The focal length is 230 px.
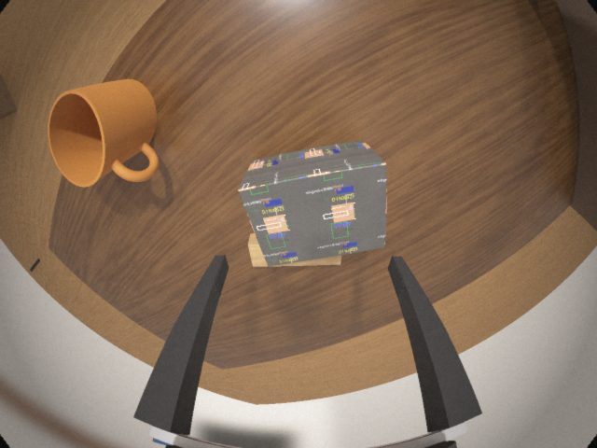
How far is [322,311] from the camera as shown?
386 mm

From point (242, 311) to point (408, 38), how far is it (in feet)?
1.52

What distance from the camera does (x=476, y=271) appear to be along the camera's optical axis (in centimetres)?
34.5

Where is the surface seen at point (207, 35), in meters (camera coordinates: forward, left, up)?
(0.148, 0.085, 0.176)

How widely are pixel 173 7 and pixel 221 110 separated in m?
0.13

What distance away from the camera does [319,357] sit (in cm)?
225.9

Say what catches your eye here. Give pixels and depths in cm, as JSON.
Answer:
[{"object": "box", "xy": [317, 203], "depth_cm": 17.7}, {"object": "mug", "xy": [118, 128], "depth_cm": 13.6}]

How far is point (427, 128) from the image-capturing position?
203mm

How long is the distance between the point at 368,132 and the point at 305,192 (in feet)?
0.34

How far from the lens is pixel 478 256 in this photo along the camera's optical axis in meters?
0.32

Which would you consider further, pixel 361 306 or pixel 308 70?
pixel 361 306

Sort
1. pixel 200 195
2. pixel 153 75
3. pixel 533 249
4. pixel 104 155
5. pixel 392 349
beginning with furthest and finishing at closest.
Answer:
1. pixel 392 349
2. pixel 533 249
3. pixel 200 195
4. pixel 153 75
5. pixel 104 155

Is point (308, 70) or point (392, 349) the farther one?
point (392, 349)

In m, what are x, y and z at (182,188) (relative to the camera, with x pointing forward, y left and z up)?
(0.242, 0.137, 0.042)

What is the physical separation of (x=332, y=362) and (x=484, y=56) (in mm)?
2938

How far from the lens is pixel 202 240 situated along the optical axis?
288 mm

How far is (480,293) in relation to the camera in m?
1.72

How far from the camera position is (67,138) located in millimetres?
135
